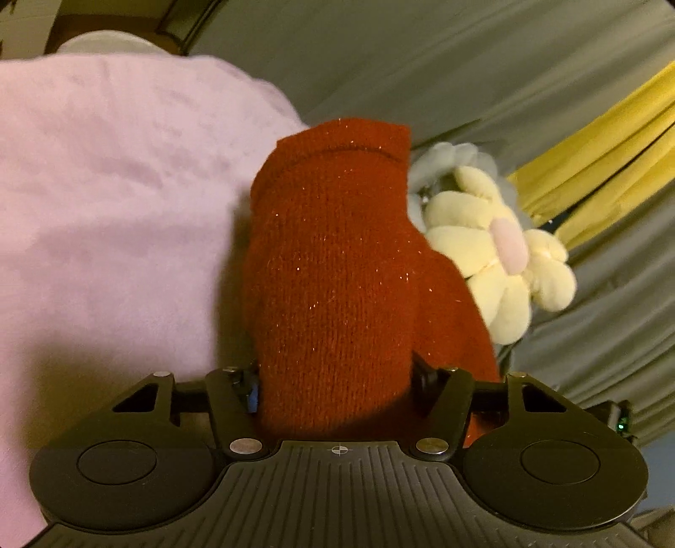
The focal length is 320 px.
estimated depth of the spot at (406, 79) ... 83 centimetres
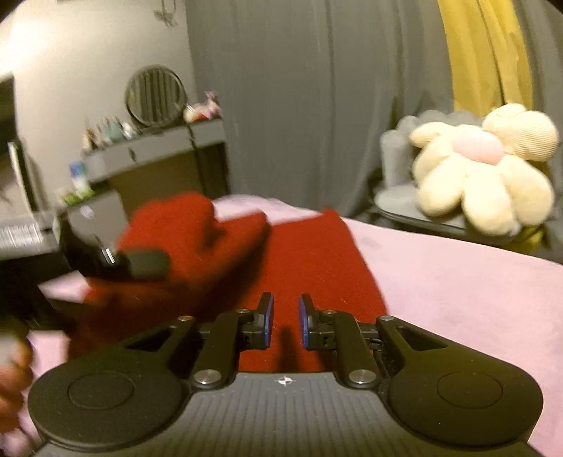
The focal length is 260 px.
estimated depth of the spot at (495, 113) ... 52 centimetres
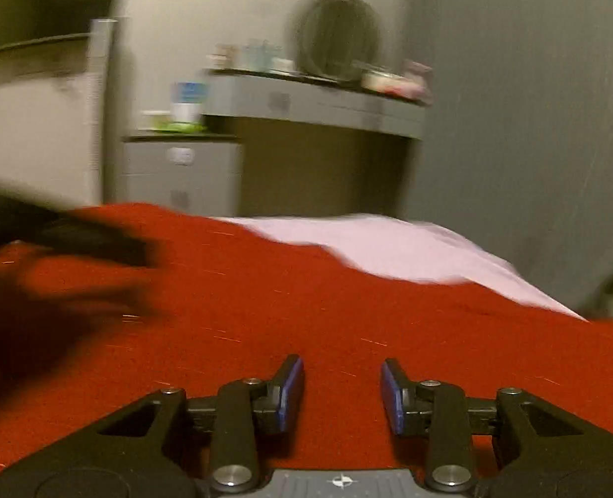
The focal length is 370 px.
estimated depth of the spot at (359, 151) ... 181 centimetres
